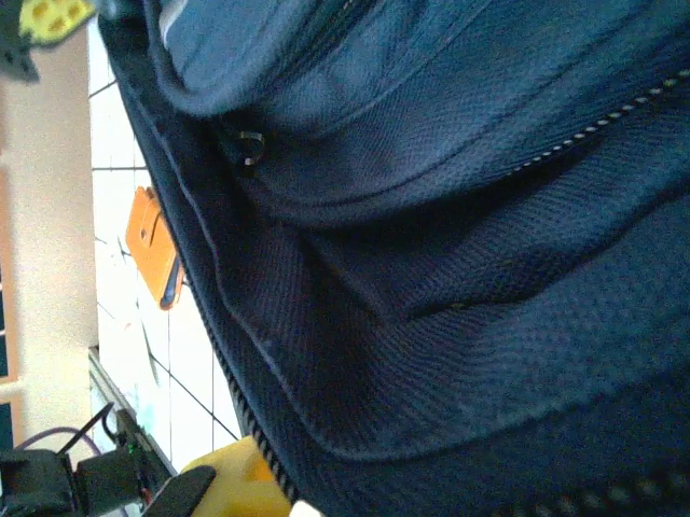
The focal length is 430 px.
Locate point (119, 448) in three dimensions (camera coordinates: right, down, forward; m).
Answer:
(-0.267, 0.220, 0.499)

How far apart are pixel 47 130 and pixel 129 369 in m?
0.39

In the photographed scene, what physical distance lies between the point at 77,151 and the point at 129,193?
263 millimetres

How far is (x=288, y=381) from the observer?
0.08m

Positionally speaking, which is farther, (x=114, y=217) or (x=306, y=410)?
(x=114, y=217)

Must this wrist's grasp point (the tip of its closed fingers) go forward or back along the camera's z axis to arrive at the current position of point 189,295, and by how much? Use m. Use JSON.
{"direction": "forward", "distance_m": 0.277}

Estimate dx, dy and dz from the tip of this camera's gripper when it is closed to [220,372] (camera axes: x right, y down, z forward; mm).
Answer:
(-99, 51, 239)

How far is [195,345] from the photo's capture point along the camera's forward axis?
14.45 inches

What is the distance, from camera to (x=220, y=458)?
0.222 feet

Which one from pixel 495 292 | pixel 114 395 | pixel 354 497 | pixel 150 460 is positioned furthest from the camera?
pixel 114 395

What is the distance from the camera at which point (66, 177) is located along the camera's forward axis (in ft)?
2.15

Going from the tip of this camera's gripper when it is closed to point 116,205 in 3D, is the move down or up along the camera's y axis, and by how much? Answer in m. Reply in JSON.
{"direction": "up", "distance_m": 0.107}

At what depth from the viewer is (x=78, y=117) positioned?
2.126ft

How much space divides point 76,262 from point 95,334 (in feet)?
0.43

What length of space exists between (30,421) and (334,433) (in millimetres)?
837

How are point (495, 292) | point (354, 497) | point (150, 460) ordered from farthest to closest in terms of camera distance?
point (150, 460)
point (495, 292)
point (354, 497)

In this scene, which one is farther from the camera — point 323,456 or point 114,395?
point 114,395

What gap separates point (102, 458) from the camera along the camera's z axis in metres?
0.48

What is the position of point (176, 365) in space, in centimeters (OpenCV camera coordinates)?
(-16.1, 9.8, 40.5)

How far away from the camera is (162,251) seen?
37.3 cm

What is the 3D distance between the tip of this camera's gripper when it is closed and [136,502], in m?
0.51

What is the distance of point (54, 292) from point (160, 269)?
42.7cm

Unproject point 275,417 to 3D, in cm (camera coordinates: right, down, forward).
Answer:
(-1.2, 2.6, 7.2)

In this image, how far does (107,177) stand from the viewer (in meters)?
0.55

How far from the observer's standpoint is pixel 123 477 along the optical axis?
1.528 feet

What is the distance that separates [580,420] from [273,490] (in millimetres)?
41
